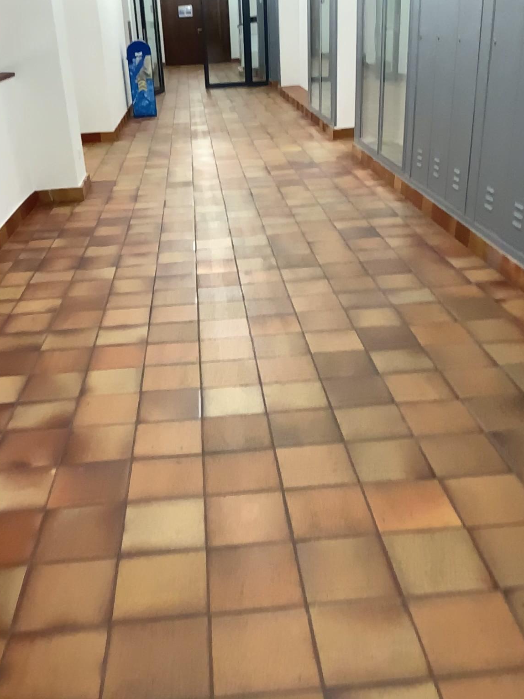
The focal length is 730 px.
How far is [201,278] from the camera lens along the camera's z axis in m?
4.27

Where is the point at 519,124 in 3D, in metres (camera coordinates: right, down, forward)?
(1.30, -1.14, 3.76)

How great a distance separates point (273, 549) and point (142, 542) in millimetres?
378

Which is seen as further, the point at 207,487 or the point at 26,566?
the point at 207,487

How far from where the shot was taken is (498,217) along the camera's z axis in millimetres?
4108

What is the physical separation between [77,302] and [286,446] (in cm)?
189

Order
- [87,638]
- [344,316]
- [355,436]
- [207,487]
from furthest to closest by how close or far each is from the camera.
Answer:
[344,316] > [355,436] > [207,487] > [87,638]

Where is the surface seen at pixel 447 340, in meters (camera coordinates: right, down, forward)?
(0.85, -0.04, 3.37)

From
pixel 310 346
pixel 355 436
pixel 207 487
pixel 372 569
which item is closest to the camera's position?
pixel 372 569

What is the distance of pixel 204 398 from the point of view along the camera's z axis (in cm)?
290

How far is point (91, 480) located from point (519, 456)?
1428 mm

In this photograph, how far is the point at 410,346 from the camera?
3.31 meters

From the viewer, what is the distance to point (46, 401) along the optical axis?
9.57 feet

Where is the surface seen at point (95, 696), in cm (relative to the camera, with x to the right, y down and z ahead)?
(-37, 77, 160)

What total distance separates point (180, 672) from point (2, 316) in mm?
2648

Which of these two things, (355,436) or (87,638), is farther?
(355,436)

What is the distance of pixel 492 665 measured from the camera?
166 centimetres

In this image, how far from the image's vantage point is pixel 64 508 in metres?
2.26

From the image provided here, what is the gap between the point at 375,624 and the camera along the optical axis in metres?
1.78

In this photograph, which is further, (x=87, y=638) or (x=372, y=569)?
(x=372, y=569)

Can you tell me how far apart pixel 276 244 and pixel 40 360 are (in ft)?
6.68

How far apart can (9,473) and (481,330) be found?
2.21m

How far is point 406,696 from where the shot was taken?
1587 mm
